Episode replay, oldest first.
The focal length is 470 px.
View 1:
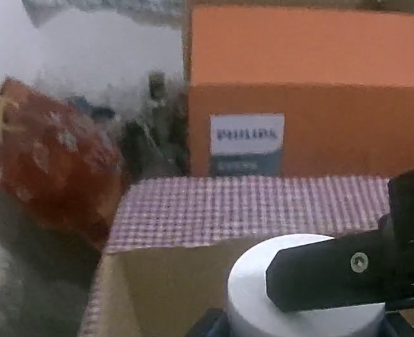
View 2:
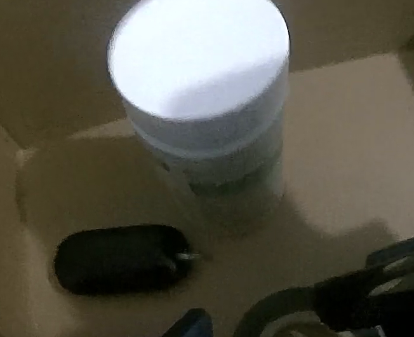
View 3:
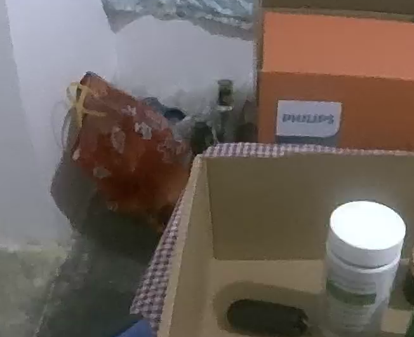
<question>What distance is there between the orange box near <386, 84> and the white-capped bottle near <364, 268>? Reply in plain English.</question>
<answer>The distance of the orange box near <386, 84> from the white-capped bottle near <364, 268> is about 44.8 cm.</answer>
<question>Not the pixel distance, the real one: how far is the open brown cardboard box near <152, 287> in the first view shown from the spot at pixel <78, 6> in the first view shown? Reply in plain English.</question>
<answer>The straight-line distance between the open brown cardboard box near <152, 287> in the first view shown and the spot at pixel <78, 6> in the first view shown is 111.6 cm.</answer>
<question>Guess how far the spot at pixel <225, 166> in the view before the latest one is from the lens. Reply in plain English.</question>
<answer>The camera is separated from the spot at pixel <225, 166> in the view before the latest one by 14.5 cm.</answer>
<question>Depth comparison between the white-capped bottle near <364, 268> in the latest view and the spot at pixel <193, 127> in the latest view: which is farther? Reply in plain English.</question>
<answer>Between the white-capped bottle near <364, 268> in the latest view and the spot at pixel <193, 127> in the latest view, the object deeper in the scene is the spot at pixel <193, 127> in the latest view.</answer>
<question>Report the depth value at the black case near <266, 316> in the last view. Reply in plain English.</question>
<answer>The distance between the camera and the black case near <266, 316> in the last view comes out to 35.3 cm.</answer>
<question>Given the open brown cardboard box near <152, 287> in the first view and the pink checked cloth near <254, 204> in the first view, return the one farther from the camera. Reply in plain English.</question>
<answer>Comparing how far the open brown cardboard box near <152, 287> in the first view and the pink checked cloth near <254, 204> in the first view are from the camera, the farther is the pink checked cloth.</answer>
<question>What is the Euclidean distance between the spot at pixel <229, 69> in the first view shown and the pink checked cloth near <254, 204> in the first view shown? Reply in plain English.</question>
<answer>The distance of the spot at pixel <229, 69> in the first view shown from the pink checked cloth near <254, 204> in the first view shown is about 20.8 cm.</answer>
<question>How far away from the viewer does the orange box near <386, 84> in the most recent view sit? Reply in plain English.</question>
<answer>Looking through the camera, the orange box near <386, 84> in the most recent view is about 66.2 cm away.</answer>
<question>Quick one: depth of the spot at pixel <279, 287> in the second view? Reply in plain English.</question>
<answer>Measured from the camera, the spot at pixel <279, 287> in the second view is 19.9 cm away.</answer>
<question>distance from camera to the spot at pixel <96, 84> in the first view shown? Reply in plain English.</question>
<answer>The spot at pixel <96, 84> in the first view shown appears at a camera distance of 137.1 cm.</answer>
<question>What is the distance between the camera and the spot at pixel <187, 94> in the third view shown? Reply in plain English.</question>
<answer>By my estimate, the spot at pixel <187, 94> in the third view shown is 150.7 cm from the camera.</answer>
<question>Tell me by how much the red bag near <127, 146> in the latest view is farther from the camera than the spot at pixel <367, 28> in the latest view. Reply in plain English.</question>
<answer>The depth of the red bag near <127, 146> in the latest view exceeds that of the spot at pixel <367, 28> in the latest view by 25.7 cm.</answer>
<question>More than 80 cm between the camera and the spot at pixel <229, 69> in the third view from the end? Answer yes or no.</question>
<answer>no</answer>
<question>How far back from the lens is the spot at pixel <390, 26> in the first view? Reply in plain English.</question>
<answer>The camera sees the spot at pixel <390, 26> in the first view at a depth of 69.8 cm.</answer>
